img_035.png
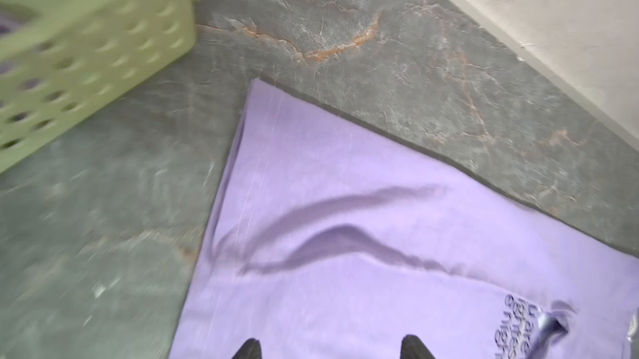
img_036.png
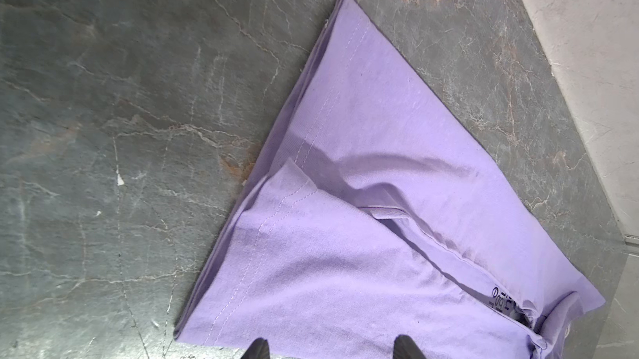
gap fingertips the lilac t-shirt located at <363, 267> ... 10.0 centimetres.
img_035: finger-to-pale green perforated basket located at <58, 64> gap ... 14.8 centimetres.
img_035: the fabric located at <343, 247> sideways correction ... Right 1.2 centimetres.
